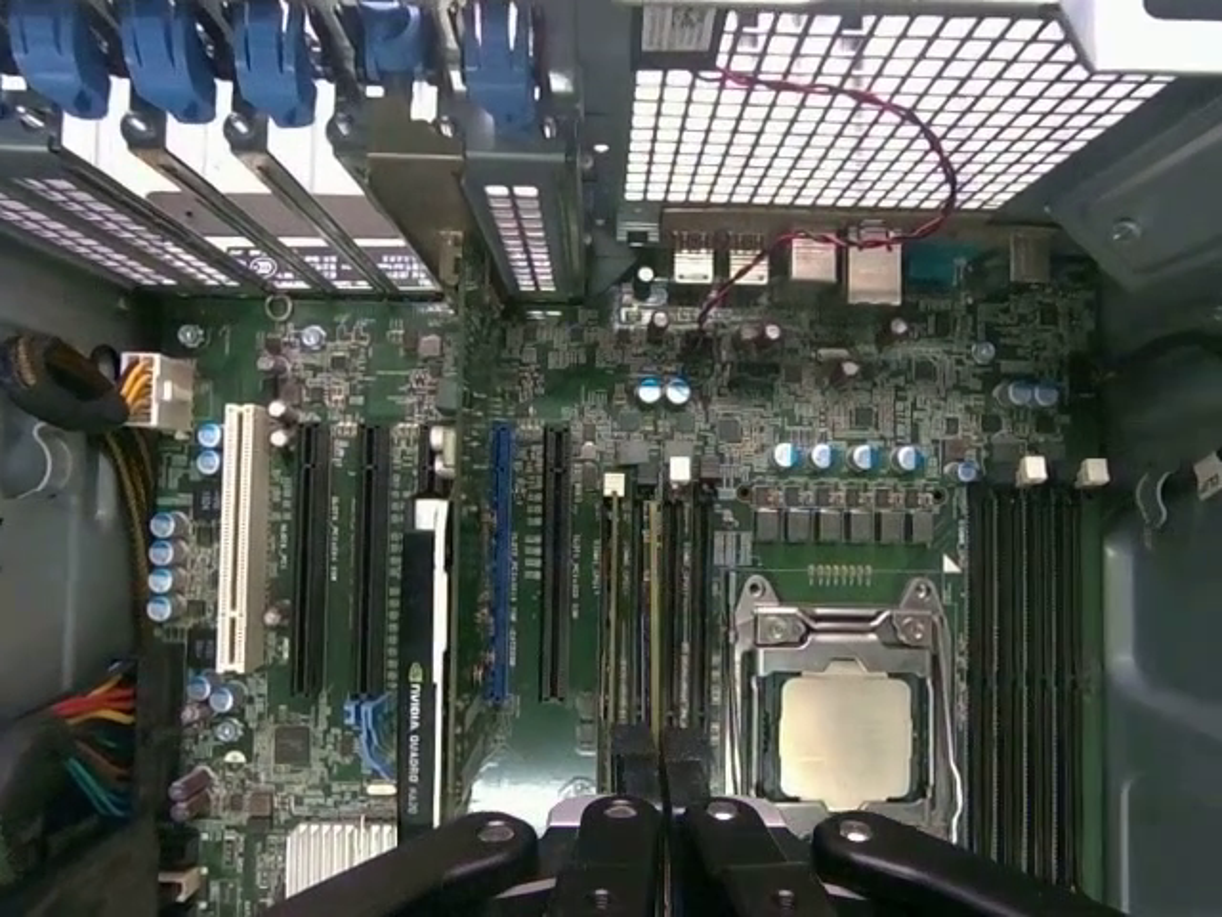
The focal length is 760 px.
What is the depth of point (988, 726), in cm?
25.1
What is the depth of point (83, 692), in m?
0.216
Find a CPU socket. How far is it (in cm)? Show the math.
Pixel: (841, 717)
Endpoints: (728, 704), (951, 707)
Size in the image = sqrt((951 - 728)^2 + (707 - 704)^2) = 223 px
Real size: about 7.4 cm
Distance from the camera = focal length * real size / size in the image = 760 * 7.4 / 223 = 25.2 cm
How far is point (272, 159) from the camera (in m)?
0.153
